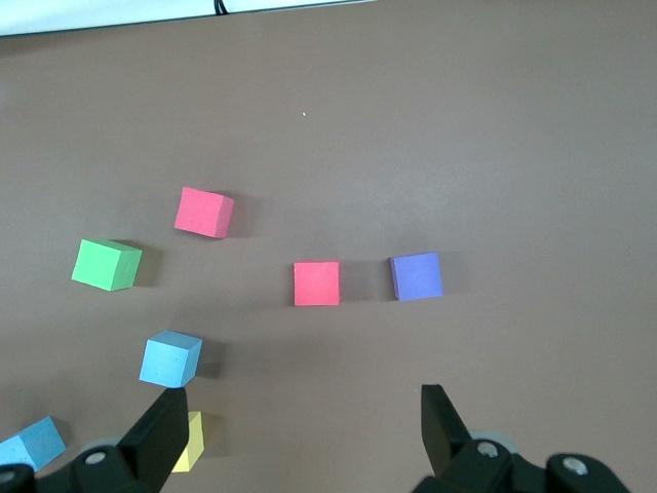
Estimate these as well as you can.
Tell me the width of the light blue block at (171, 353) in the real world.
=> 2.9 in
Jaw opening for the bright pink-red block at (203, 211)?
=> 2.8 in
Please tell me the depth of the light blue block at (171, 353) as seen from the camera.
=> 22.0 in
